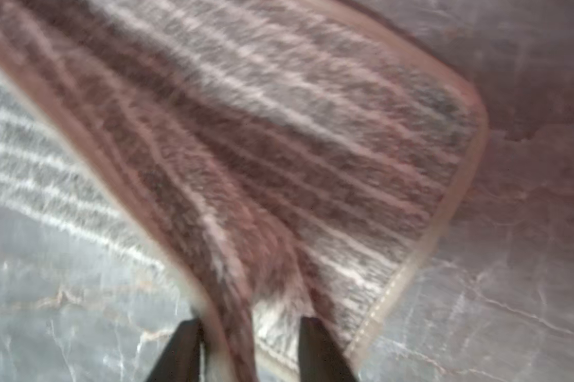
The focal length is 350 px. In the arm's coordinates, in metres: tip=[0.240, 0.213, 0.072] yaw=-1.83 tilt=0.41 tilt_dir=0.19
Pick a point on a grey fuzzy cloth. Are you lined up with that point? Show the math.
Grey fuzzy cloth: at (273, 141)
Spot straight below the gripper: (247, 342)
Offset right in the picture ≈ -0.001 m
Offset up in the picture ≈ 0.046 m
Picture right, in the arm's axes = (cos(yaw), sin(yaw)) = (cos(-1.83), sin(-1.83)) = (-0.256, -0.967)
Picture up, in the arm's axes = (-sin(yaw), cos(yaw)) = (0.967, -0.256)
Move = offset right × picture right + offset up × picture up = -0.001 × (-0.256, -0.967) + 0.046 × (0.967, -0.256) = (0.045, -0.011) m
Target = tip + move = (0.240, 0.213) + (0.045, -0.011) = (0.285, 0.202) m
Distance to move = √(0.045² + (-0.011)²) = 0.046 m
Lined up (within 0.02 m)? 0.046 ≥ 0.02, so no
